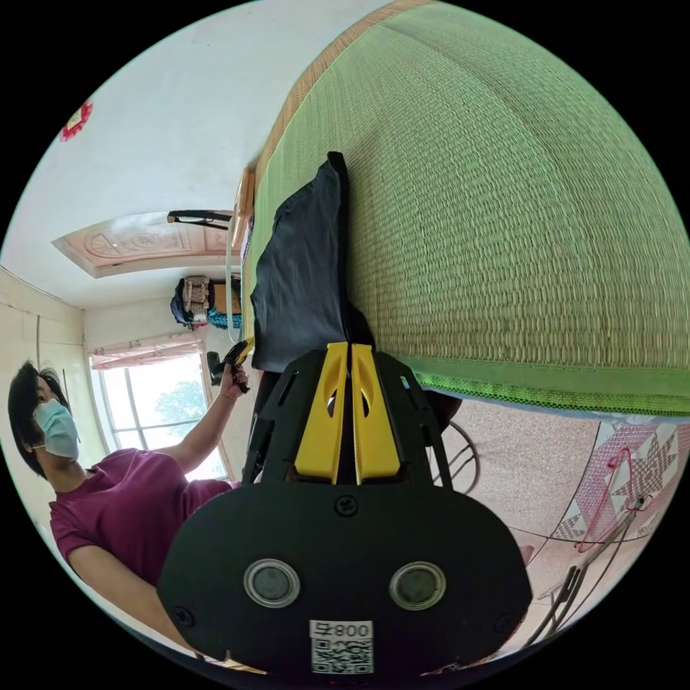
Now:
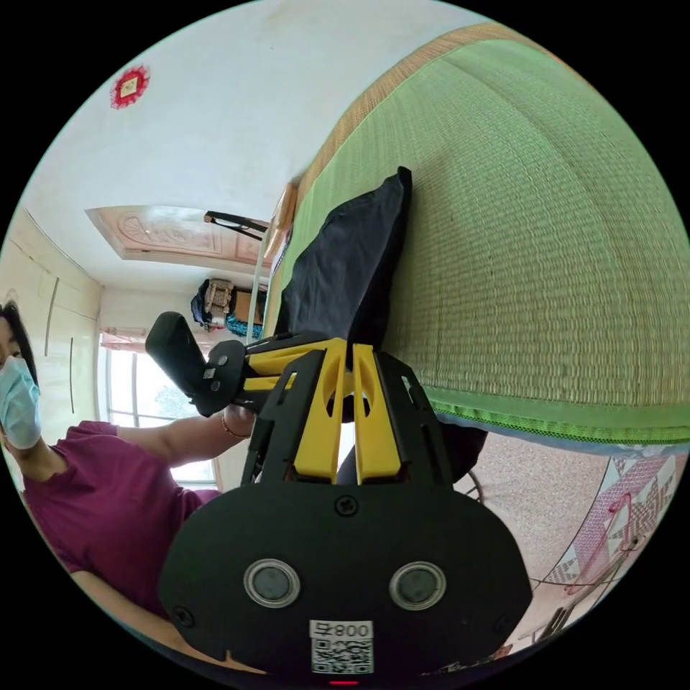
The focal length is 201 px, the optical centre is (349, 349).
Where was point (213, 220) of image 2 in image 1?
[177, 219]
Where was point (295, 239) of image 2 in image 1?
[256, 229]
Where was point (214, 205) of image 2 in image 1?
[175, 205]
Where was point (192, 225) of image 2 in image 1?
[158, 228]
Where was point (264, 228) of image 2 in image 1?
[228, 217]
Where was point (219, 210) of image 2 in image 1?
[181, 208]
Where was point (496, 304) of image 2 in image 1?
[426, 261]
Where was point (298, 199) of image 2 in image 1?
[256, 182]
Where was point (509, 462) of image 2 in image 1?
[498, 418]
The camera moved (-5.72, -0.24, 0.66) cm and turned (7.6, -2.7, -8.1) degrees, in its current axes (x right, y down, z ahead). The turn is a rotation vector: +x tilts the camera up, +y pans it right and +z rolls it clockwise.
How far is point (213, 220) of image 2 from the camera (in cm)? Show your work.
In image 1: (177, 219)
Lens distortion: too large to triangulate
Depth by eye ~ 137.0 cm
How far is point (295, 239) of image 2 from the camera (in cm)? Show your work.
In image 1: (256, 229)
Lens distortion: too large to triangulate
Depth by eye ~ 96.3 cm
